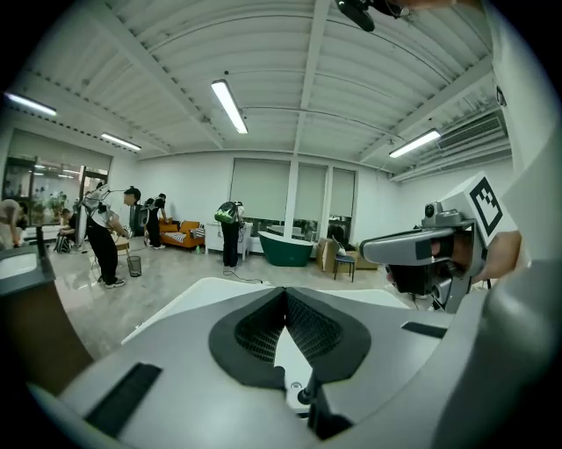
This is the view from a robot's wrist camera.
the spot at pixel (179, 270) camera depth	180.5 centimetres
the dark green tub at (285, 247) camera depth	258.0 centimetres
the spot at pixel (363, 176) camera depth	319.4 centimetres
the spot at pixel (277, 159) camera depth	320.1 centimetres
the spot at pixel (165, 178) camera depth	317.0 centimetres
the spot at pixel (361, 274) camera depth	253.0 centimetres
